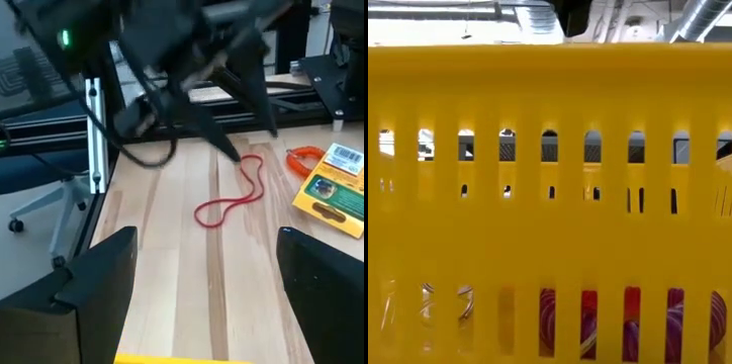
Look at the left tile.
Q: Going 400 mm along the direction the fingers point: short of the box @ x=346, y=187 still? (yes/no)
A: no
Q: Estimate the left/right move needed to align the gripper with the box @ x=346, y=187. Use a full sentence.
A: To be in line with the box @ x=346, y=187, the fingertips should slide 166 mm right.
